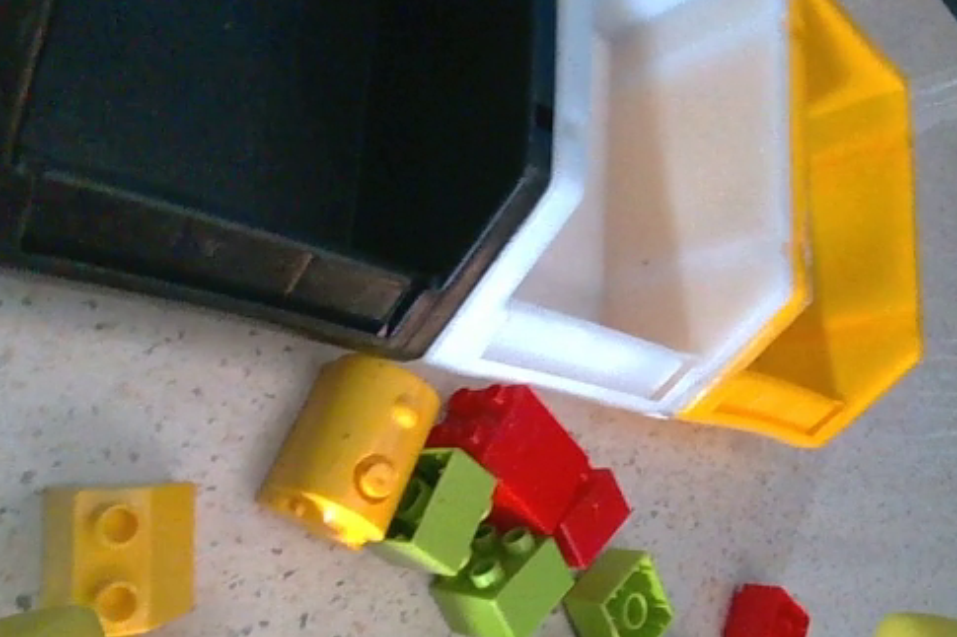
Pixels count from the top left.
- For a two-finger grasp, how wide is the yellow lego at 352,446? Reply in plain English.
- Around 3.6 cm, I'd say.
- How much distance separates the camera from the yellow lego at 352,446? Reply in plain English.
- It's roughly 20.6 cm from the lens.
